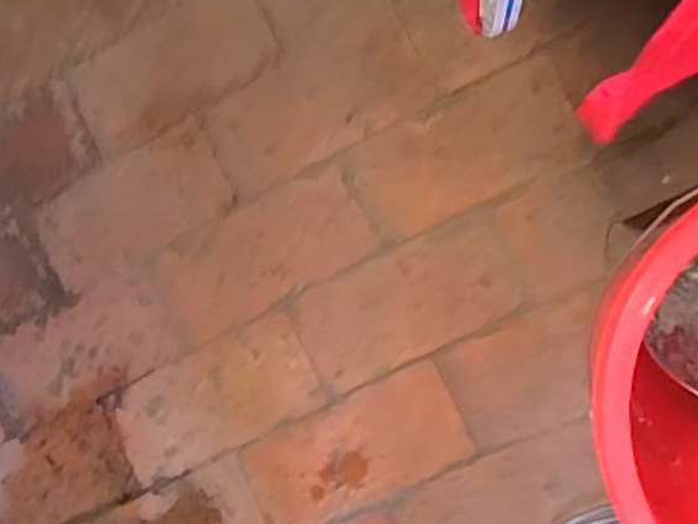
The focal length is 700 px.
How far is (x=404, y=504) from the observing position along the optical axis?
744mm

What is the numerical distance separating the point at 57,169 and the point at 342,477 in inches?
18.57

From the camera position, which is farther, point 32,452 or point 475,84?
point 32,452

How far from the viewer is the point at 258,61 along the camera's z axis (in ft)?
2.52

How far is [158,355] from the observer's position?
0.79 metres

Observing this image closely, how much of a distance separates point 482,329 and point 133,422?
404 millimetres

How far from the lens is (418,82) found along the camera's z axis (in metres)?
0.74

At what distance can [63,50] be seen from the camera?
0.78 metres

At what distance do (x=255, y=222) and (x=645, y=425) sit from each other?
43.4cm

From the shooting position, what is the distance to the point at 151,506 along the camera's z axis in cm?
79.4

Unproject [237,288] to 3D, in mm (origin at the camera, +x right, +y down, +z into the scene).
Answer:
(-124, 29, 771)

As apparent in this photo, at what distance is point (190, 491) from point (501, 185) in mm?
480

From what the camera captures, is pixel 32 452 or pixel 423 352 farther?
pixel 32 452

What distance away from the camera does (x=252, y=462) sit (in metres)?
0.77

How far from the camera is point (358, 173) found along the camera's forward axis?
75.1cm

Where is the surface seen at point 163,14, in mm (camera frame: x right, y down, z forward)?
(-206, -275, 772)

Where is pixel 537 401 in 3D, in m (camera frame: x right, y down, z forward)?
(0.193, 0.143, 0.719)

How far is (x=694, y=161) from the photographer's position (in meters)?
0.68

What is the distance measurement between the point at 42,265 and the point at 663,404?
66.3 cm

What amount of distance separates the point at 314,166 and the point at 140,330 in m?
0.27
